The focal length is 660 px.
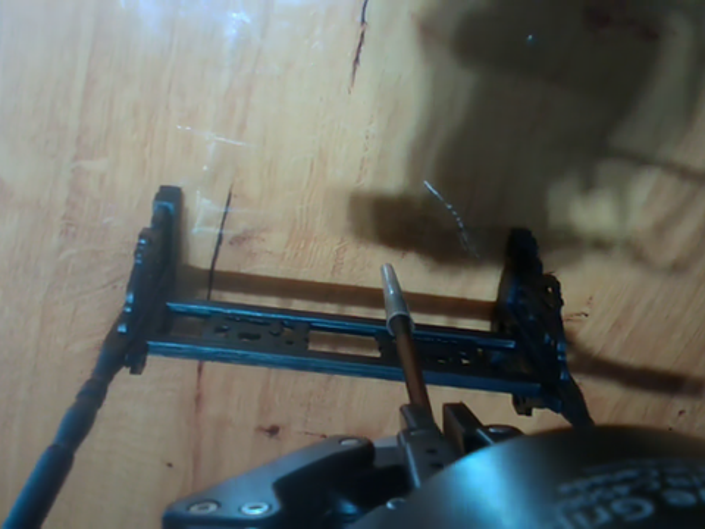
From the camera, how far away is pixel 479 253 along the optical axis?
1.551 feet

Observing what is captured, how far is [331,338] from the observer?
1.419 feet

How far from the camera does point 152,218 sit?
15.91 inches

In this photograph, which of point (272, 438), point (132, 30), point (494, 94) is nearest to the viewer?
point (132, 30)

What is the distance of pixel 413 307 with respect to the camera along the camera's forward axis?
0.486 meters

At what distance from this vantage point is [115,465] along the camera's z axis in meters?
0.525

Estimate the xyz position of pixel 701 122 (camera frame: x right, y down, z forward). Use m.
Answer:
(0.228, -0.093, 0.447)

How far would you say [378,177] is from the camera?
44.7cm

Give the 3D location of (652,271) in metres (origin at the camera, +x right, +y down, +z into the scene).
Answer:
(0.214, 0.005, 0.487)

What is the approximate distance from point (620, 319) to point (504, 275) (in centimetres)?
9.7

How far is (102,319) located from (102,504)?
172mm

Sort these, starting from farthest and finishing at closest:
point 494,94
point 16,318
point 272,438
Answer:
point 272,438 → point 16,318 → point 494,94

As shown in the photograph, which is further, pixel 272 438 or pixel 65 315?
pixel 272 438

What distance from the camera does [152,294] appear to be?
0.381 m

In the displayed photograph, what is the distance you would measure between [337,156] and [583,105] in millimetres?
162

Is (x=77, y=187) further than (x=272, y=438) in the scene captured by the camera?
No

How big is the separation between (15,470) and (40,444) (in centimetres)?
3.5

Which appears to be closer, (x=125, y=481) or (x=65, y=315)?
(x=65, y=315)

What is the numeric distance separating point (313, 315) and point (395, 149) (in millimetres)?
125

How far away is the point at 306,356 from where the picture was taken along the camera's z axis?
358 mm

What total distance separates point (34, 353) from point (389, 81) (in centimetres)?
32.2

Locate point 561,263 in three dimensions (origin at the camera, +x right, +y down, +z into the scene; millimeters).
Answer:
(148, 0, 480)

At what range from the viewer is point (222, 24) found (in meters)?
0.404
